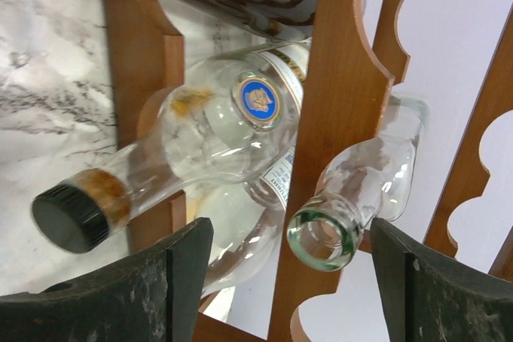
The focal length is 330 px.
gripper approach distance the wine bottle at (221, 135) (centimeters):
6.8
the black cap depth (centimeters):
12.0
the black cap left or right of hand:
left
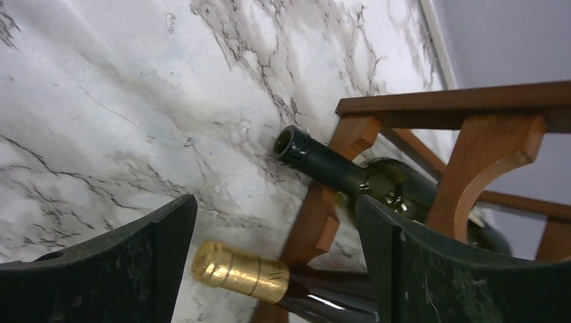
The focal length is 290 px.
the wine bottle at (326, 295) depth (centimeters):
22.4
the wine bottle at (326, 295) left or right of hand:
right
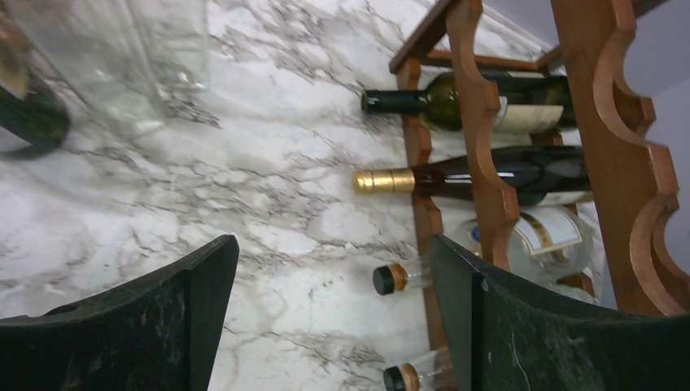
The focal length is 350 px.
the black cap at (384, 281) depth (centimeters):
33.6
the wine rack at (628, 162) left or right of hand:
right
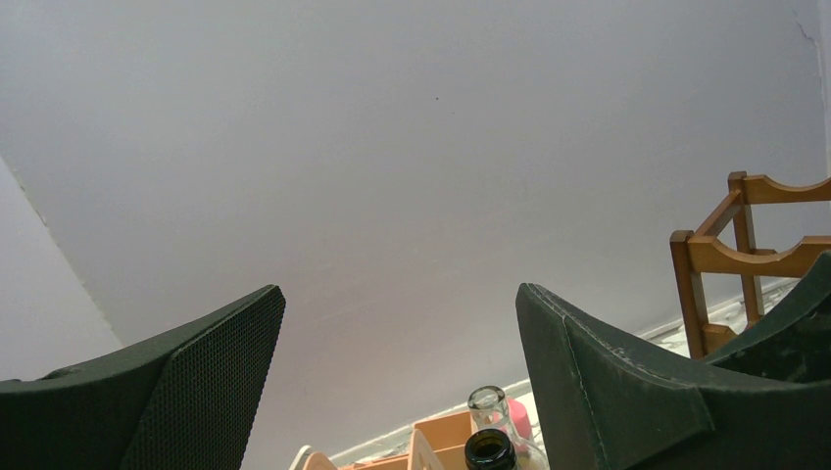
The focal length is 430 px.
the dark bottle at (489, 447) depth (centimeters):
23.9
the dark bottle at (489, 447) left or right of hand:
right
